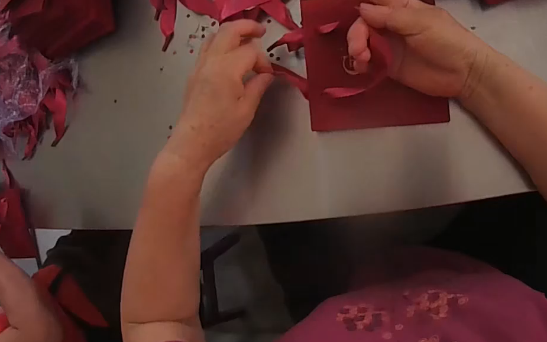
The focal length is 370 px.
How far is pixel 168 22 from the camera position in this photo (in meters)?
0.439

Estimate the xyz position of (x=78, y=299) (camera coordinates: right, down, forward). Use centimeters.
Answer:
(-41.0, 27.1, 64.9)

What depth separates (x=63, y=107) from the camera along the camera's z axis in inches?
19.53

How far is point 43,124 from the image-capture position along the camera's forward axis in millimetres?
528

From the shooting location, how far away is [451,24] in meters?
0.264

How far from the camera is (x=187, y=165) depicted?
318mm

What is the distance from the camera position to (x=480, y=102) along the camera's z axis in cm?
28.4

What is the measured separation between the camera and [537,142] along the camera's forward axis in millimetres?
252

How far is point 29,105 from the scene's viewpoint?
1.497 feet

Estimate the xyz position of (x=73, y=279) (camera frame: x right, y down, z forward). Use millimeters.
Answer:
(-449, 246, 701)

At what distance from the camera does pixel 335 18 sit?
1.086 ft

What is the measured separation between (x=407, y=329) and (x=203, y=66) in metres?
0.296

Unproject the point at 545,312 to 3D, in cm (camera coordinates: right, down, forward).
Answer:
(21.3, 11.8, 21.4)
